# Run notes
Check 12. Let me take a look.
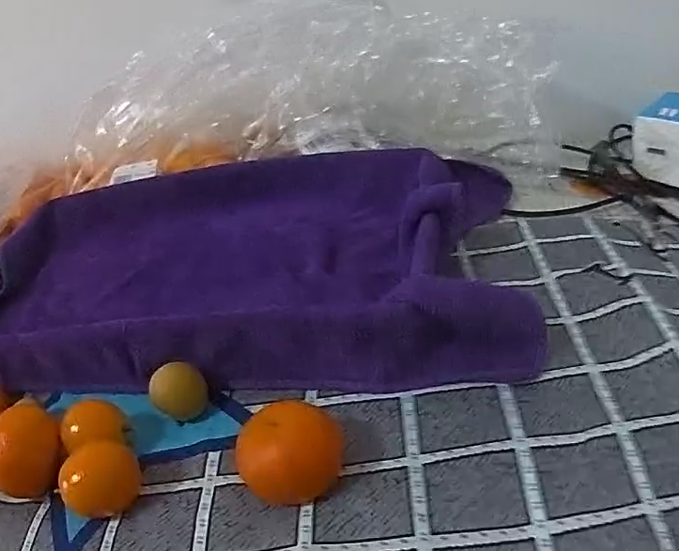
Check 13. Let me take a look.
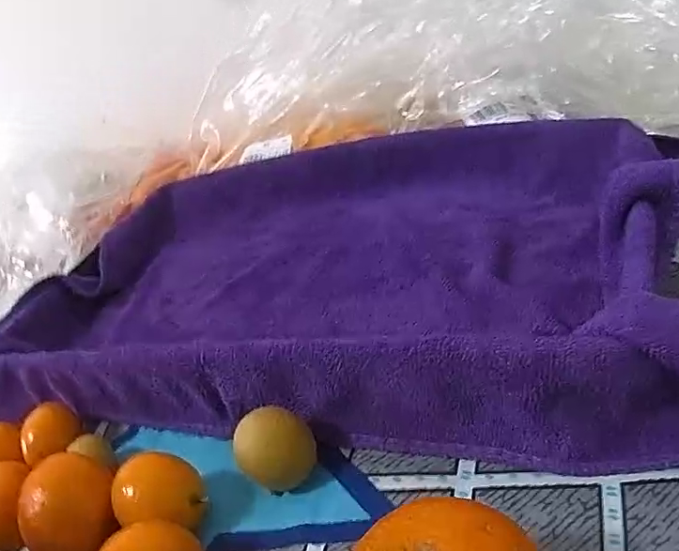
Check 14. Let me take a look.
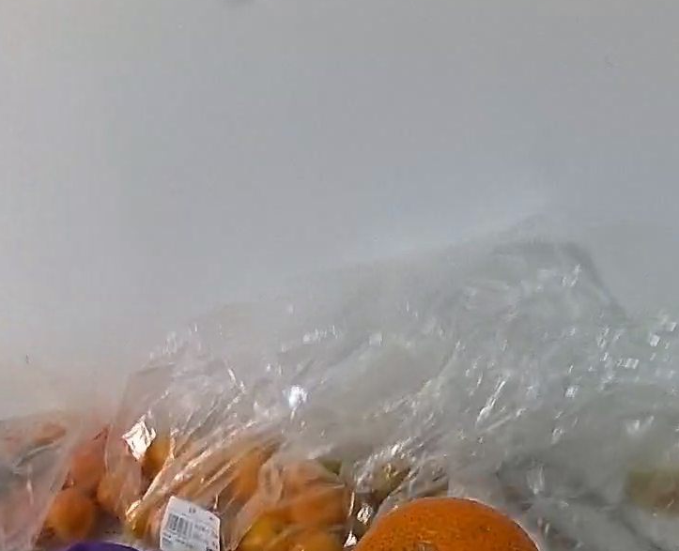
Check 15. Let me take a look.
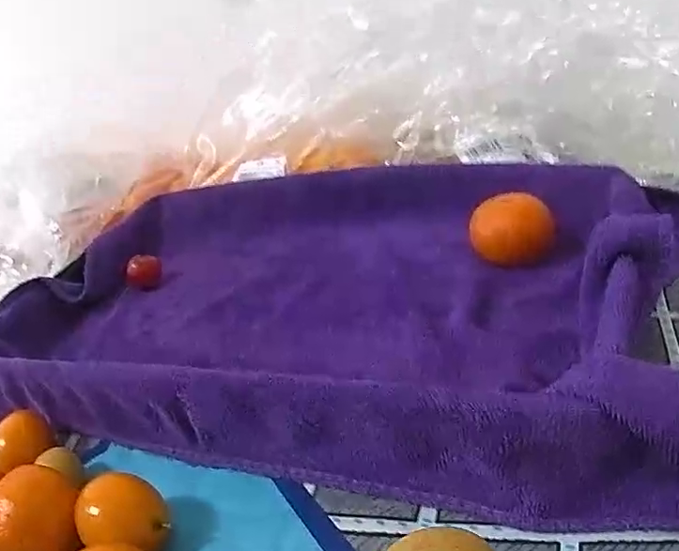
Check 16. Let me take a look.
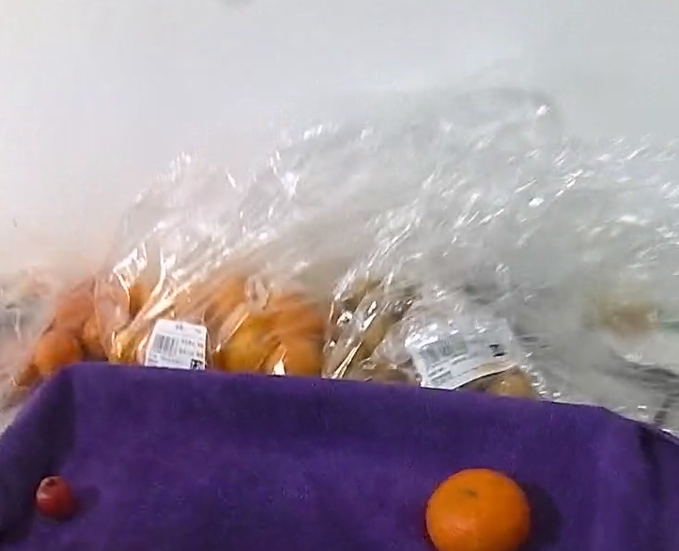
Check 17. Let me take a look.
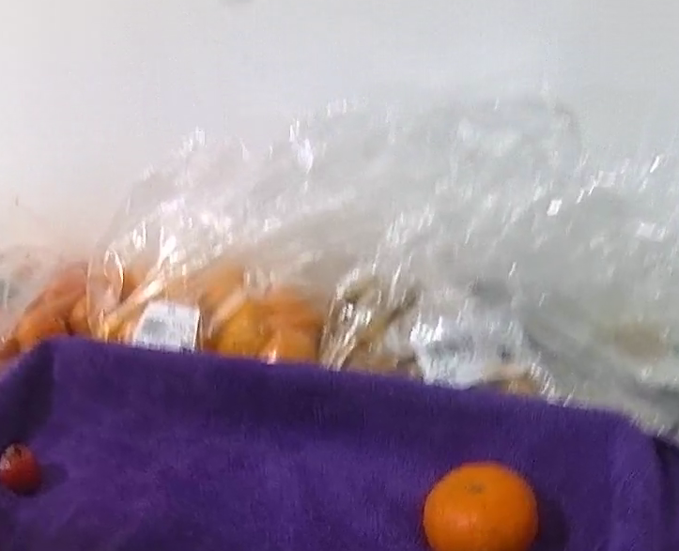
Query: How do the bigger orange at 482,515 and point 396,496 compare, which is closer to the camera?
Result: The bigger orange at 482,515.
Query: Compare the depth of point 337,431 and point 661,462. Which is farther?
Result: The more distant is point 337,431.
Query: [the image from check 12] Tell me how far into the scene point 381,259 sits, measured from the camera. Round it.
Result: Point 381,259 sits about 13 inches away.
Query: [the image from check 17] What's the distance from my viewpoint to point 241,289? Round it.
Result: Its depth is about 14 inches.
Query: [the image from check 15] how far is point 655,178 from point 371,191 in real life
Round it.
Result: Looks like 7 inches.
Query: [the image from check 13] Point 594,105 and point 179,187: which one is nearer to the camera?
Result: Pretty sure it's point 594,105.
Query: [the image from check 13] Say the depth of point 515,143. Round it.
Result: Estimated at 12 inches.
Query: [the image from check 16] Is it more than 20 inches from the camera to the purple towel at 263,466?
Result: No
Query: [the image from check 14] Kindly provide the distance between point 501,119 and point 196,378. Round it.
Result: Somewhere around 9 inches.
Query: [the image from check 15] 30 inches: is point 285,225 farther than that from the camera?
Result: No
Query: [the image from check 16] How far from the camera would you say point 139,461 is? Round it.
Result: Roughly 12 inches.
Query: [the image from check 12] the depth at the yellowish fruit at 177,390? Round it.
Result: The yellowish fruit at 177,390 sits about 10 inches away.
